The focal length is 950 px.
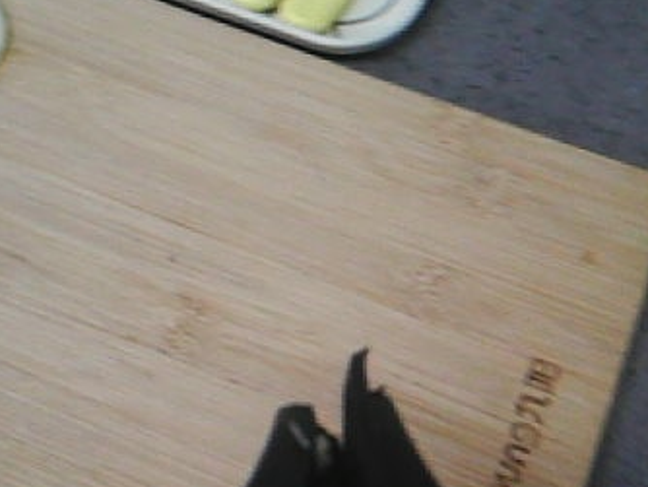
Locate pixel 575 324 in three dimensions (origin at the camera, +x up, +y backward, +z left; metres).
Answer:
(-0.028, -0.331, -0.086)

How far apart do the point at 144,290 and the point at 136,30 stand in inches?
4.35

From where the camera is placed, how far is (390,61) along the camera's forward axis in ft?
1.28

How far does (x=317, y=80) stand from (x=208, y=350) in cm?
11.4

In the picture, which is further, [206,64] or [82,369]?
[206,64]

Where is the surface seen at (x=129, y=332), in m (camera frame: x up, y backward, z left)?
(-0.031, -0.329, 0.067)

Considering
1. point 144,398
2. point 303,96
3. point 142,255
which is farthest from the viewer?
point 303,96

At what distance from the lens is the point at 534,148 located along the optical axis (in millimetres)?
357

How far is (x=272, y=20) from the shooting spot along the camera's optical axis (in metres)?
0.38

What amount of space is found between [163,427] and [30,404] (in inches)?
1.79

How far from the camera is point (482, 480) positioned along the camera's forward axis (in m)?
0.31

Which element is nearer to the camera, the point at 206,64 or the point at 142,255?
the point at 142,255

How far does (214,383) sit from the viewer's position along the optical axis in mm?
322

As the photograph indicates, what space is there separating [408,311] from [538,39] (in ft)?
0.46

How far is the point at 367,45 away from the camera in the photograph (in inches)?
14.93

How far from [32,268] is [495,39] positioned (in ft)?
0.68

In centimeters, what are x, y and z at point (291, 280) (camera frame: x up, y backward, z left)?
(-1.3, -33.7, 1.1)

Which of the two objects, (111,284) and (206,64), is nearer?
(111,284)

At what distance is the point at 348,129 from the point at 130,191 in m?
0.08

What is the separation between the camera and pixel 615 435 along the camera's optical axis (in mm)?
333

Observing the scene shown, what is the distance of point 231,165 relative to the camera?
354mm

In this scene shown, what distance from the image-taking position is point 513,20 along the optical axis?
0.40 m

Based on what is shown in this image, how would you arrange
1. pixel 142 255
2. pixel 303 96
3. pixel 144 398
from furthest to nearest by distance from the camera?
pixel 303 96, pixel 142 255, pixel 144 398
